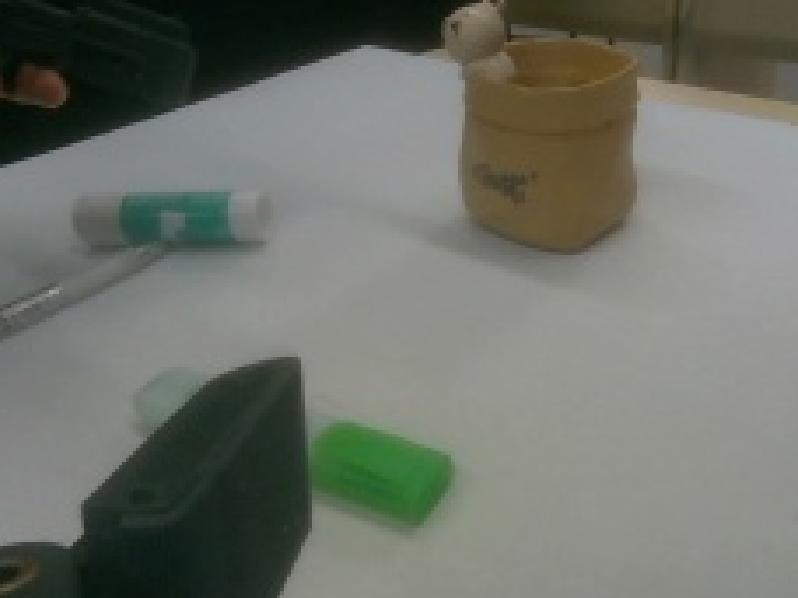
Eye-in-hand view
Which has more distance from the camera: the pen or the green-capped highlighter? Reply in plain English.
Between the green-capped highlighter and the pen, the one lying at greater depth is the pen.
How wide must the gripper open to fit around the tan pouch-shaped cup? Reply in plain English.
The true width of the tan pouch-shaped cup is 7.6 centimetres.
How far is the tan pouch-shaped cup from me, looking through this camera? Reply in plain English.
The tan pouch-shaped cup has a depth from the camera of 31.7 centimetres.
